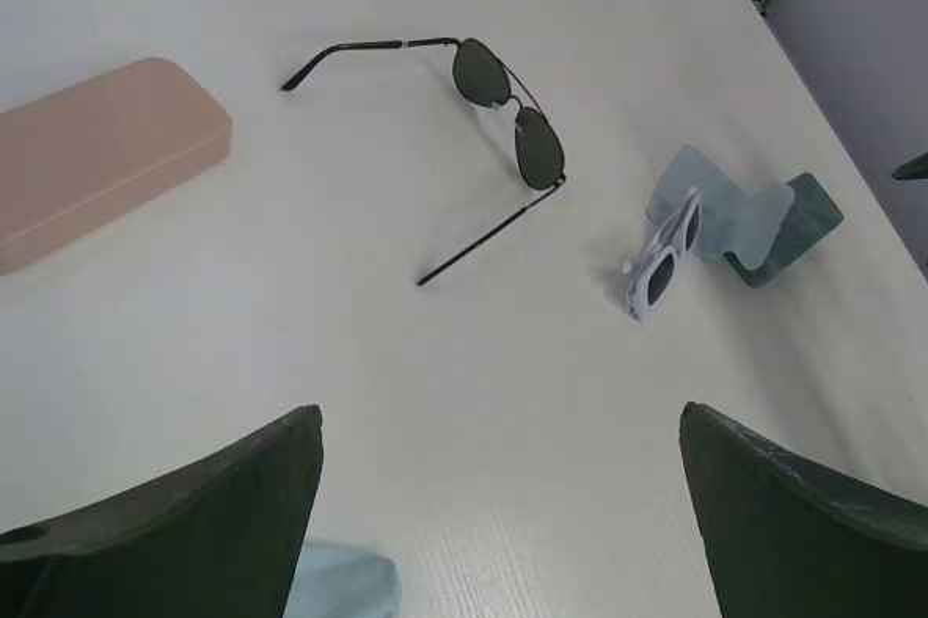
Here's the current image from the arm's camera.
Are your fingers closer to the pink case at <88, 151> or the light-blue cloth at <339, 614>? The light-blue cloth.
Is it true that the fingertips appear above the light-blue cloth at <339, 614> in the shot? Yes.
